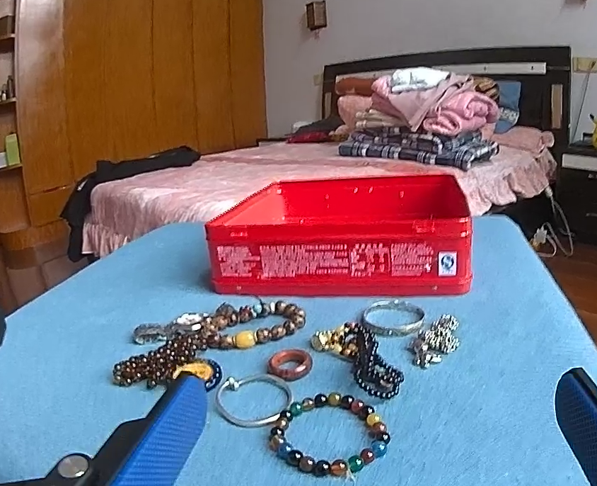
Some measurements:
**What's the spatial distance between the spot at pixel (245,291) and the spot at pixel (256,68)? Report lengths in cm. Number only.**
395.1

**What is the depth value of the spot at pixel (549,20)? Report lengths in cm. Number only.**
198.0

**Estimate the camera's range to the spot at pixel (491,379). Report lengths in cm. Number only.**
23.9

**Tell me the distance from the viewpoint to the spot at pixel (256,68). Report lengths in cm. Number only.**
395.0

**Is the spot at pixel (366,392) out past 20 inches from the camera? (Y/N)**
N

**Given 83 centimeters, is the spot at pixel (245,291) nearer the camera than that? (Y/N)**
Y

